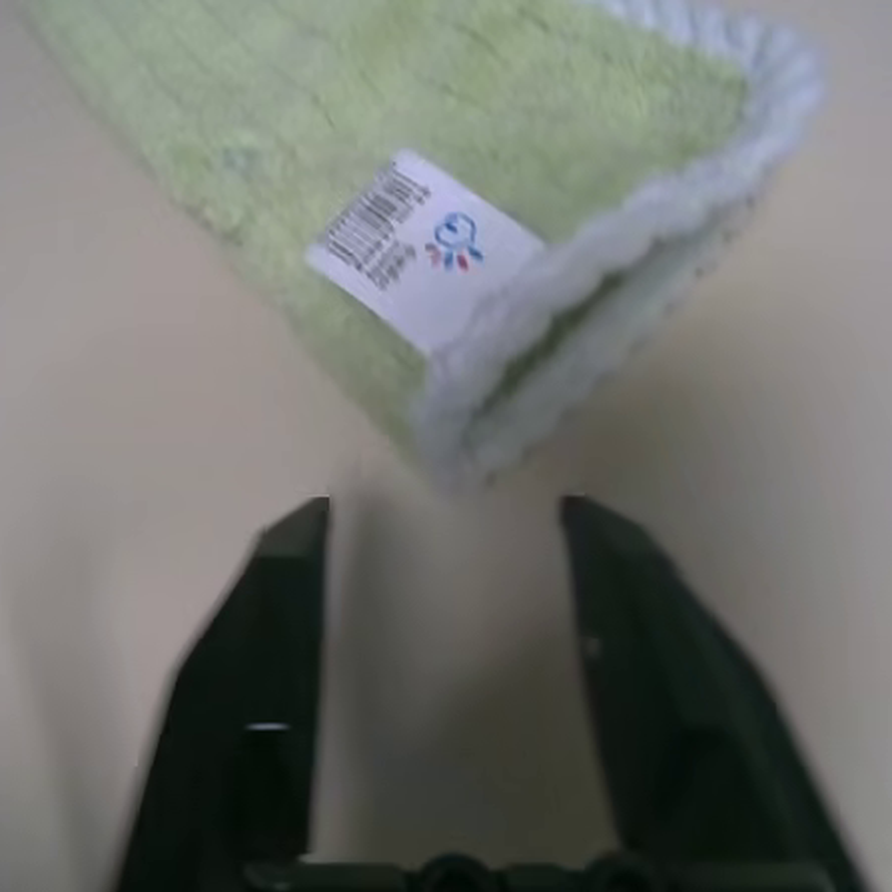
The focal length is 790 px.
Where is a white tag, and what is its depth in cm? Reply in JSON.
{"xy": [420, 250], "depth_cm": 16.6}
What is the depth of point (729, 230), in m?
0.15
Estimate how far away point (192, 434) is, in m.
0.19
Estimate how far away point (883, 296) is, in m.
0.14
